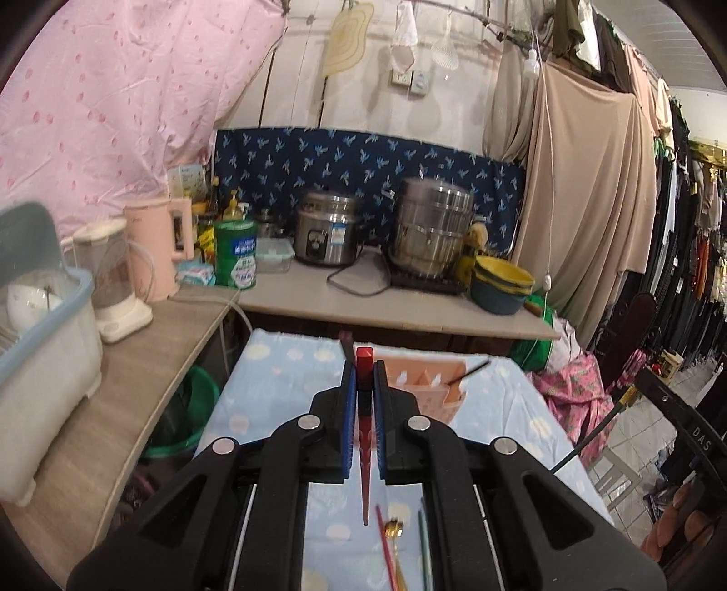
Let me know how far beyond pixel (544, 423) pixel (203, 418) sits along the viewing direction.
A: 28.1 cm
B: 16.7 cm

B: 16.7 cm

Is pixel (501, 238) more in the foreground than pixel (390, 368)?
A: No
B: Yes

A: No

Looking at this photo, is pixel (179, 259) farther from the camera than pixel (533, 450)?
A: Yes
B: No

A: Yes

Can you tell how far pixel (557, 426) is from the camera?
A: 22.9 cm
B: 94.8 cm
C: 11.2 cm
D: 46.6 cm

D: 46.6 cm

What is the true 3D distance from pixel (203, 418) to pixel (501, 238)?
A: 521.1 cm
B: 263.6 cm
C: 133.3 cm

C: 133.3 cm

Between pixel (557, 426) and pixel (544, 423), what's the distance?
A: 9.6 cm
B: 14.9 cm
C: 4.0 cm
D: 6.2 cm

C: 4.0 cm

